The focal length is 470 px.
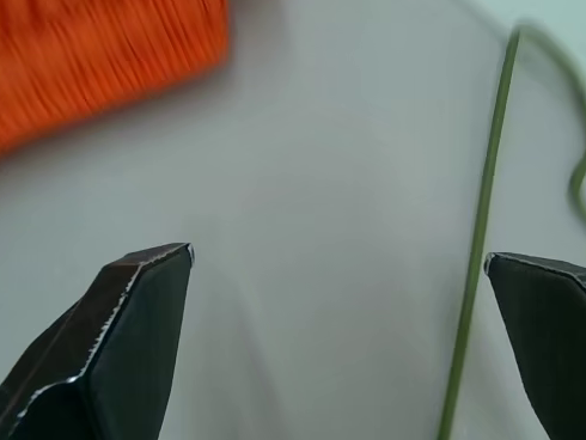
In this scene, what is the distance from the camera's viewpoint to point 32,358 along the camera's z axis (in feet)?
0.202

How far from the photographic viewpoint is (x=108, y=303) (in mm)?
68

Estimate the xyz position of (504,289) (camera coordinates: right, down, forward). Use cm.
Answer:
(4.4, 1.5, 9.7)

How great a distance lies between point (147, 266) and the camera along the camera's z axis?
78mm

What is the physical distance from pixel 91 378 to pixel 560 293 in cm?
7.1

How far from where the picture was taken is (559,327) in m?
0.074

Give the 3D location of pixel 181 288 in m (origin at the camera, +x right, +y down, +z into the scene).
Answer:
(-0.023, 0.014, 0.096)

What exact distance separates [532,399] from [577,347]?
1.9 cm

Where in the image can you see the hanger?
[475, 257]

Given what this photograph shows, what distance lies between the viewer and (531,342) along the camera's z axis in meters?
0.083

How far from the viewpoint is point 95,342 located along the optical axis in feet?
0.202

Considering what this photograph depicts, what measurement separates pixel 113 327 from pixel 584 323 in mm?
68

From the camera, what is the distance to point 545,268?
81 mm

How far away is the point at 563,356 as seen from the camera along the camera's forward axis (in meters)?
0.073
